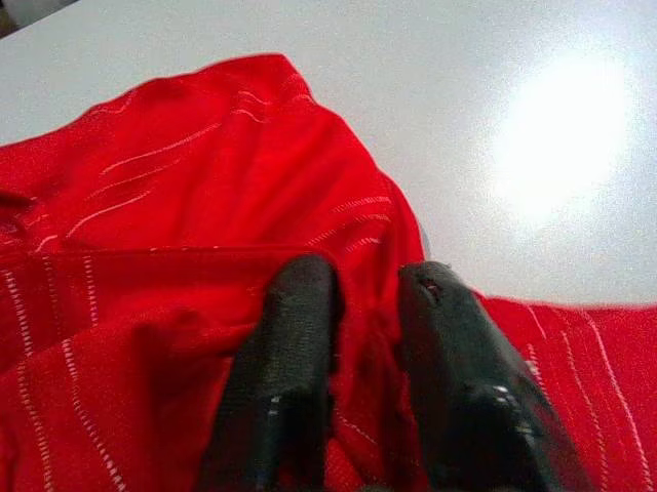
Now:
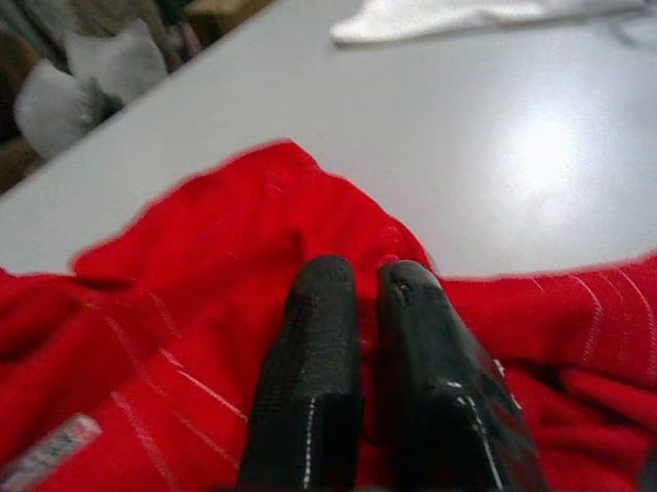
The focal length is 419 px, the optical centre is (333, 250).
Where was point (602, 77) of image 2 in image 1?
out of view
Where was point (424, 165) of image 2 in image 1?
[436, 115]
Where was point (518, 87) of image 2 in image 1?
[573, 38]
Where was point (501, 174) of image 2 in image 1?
[530, 145]
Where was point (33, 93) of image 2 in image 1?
out of view
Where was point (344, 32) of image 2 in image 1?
out of view
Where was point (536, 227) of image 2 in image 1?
[562, 222]
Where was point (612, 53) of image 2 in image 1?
out of view
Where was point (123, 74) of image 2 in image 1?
out of view
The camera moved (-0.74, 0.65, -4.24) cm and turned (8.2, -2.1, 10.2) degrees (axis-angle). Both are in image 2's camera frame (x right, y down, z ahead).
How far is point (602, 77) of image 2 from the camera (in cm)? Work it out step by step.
Match in image 1: out of view, so can't triangulate
Depth by eye ≈ 22.9 cm
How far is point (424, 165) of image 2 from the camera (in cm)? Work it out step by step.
Match in image 1: (436, 115)
Lens distortion: small
With the camera's turn undone = (436, 115) rotated by (-8.2, 2.1, -10.2) degrees = (429, 161)
Disparity in x = 429 − 424 = 5 px, too small to triangulate
Depth by eye ≈ 22.4 cm
